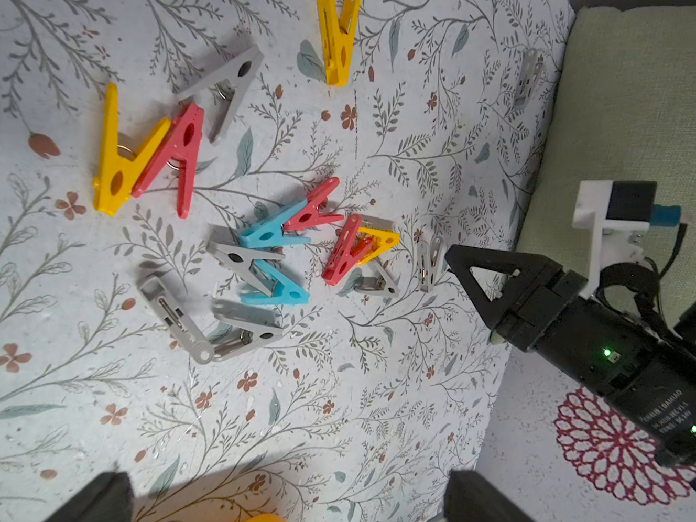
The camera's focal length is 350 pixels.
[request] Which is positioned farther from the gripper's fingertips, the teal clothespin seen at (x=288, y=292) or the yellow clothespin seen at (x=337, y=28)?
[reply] yellow clothespin
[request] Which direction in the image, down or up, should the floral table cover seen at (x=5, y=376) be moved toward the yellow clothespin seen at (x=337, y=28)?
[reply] up
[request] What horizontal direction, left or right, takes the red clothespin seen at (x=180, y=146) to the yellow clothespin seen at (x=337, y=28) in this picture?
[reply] right
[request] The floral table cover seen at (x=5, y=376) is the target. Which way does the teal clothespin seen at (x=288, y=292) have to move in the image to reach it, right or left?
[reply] left
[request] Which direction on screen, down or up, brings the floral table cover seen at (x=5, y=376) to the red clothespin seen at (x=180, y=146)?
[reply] up
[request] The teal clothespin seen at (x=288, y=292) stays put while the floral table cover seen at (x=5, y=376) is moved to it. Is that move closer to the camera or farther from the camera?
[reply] farther
